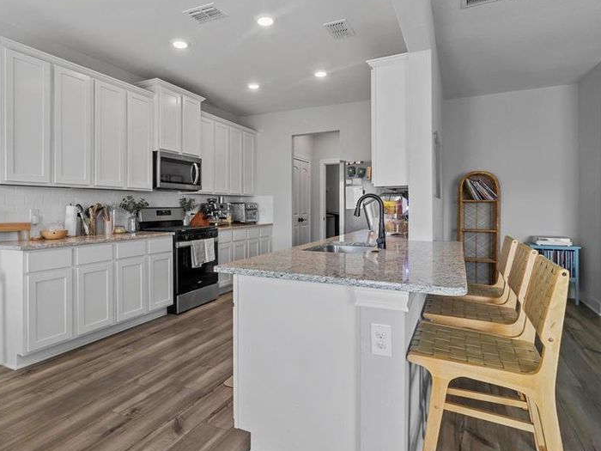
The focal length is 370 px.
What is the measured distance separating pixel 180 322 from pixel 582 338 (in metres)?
3.68

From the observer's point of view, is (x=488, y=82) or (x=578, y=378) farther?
(x=488, y=82)

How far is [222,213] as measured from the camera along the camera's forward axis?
17.8 ft

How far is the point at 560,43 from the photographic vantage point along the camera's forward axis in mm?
3621

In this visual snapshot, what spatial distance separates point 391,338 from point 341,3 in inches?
98.3

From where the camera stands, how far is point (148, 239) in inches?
143

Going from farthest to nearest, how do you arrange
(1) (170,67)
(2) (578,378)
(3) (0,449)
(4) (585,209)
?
(4) (585,209) → (1) (170,67) → (2) (578,378) → (3) (0,449)

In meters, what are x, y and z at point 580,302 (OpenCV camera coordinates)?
(3.37, 0.93, 4.73)

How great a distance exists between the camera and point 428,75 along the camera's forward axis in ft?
9.40

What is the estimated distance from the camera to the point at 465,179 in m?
5.16

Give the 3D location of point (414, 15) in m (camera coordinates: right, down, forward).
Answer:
(0.66, -1.23, 2.20)

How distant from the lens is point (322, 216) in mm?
6909

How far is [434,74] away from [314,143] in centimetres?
460

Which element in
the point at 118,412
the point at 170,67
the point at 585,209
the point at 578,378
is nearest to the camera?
the point at 118,412

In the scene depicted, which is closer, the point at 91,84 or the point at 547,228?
the point at 91,84

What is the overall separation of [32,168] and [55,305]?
3.62 ft

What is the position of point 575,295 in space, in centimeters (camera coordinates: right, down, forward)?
(330, 83, 472)

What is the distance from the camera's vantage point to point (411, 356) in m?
1.44

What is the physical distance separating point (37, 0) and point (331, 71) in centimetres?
280

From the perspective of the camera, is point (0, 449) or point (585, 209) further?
point (585, 209)

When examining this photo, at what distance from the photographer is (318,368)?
1600 millimetres

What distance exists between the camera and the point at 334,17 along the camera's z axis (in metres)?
3.01

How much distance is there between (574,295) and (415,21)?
4.19 meters
